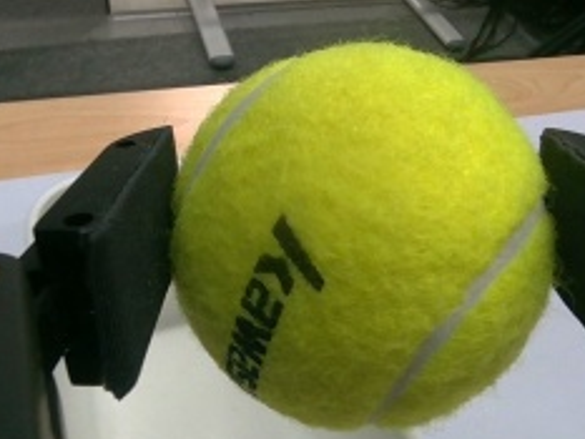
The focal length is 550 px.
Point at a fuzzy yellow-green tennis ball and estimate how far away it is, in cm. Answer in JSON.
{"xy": [362, 232], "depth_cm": 6.2}
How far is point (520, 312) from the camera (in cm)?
7.2
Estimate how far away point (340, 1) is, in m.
2.012
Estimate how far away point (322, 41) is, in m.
1.799
